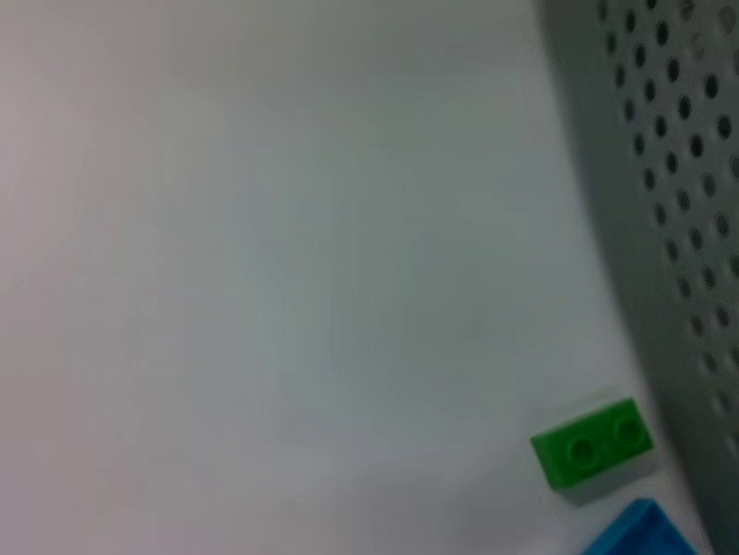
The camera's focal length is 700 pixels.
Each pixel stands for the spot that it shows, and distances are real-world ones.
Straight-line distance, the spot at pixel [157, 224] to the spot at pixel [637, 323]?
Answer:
0.146 m
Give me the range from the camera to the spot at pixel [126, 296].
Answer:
0.198 m
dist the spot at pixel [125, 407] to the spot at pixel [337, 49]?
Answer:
0.129 m
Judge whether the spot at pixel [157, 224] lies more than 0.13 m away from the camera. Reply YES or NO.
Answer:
YES
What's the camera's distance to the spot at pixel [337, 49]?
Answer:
0.230 m
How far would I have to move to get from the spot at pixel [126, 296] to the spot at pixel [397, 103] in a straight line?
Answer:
0.104 m
